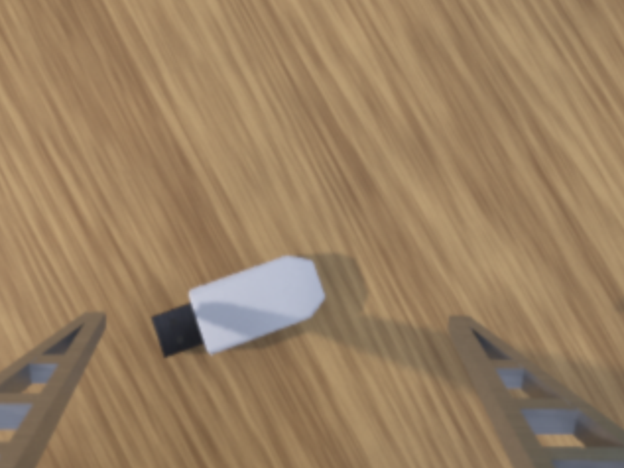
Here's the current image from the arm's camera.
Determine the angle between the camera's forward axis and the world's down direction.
around 9°
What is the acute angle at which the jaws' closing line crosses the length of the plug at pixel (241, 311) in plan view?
around 20°
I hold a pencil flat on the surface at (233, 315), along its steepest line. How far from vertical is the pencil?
around 90°
